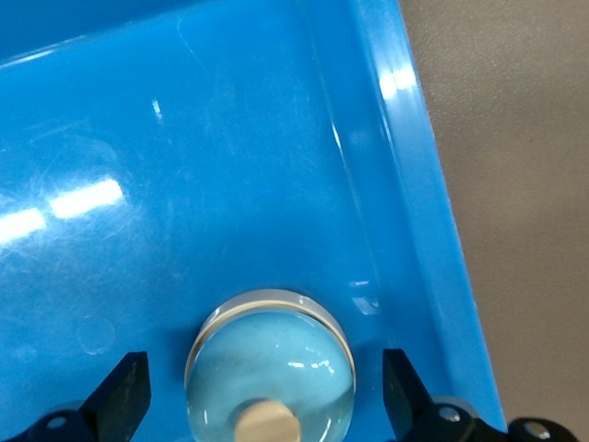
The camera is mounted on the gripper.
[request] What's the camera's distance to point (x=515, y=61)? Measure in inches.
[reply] Depth: 5.9 in.
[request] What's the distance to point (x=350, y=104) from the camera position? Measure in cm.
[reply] Maybe 13.6 cm.
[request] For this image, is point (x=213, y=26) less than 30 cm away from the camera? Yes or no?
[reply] yes
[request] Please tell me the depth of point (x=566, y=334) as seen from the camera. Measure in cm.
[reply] 16.3 cm from the camera.
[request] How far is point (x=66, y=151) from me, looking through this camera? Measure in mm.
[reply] Roughly 148 mm.
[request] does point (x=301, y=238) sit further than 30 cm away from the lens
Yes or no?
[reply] no
